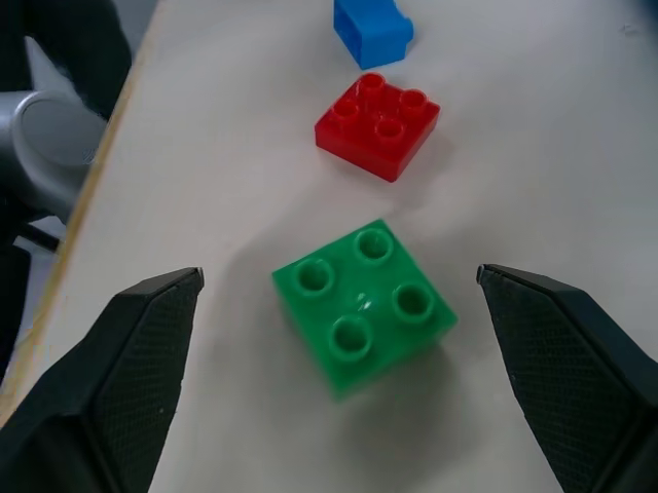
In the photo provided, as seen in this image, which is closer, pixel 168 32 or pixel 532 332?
pixel 532 332

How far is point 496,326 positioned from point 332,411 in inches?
1.80

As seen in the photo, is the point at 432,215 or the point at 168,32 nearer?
the point at 432,215

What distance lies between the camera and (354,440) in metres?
0.100

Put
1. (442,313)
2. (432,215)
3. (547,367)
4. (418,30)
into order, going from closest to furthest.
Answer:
(547,367), (442,313), (432,215), (418,30)

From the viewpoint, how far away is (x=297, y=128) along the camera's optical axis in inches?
6.11

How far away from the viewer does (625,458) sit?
0.189 feet

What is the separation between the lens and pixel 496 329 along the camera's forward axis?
3.77 inches

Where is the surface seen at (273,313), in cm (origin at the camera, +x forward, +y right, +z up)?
(11.9, -1.4, -2.0)

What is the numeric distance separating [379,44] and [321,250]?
0.102 metres

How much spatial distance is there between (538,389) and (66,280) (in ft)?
0.426

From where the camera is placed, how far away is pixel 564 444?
0.225 feet

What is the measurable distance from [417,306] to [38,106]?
312 millimetres

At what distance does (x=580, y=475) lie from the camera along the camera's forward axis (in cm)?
6.5

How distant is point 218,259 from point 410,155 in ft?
0.239

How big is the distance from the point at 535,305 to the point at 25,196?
1.088 ft

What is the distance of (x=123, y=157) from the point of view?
149 millimetres

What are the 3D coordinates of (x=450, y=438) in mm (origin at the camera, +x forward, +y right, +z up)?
(99, 31, -47)

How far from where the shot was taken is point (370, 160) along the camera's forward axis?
0.136 m

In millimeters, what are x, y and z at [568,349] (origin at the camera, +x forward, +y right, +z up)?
(68, 42, -18)

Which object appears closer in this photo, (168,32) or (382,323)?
(382,323)

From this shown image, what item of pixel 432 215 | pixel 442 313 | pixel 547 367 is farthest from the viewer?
pixel 432 215

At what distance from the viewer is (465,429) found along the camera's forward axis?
0.100 m
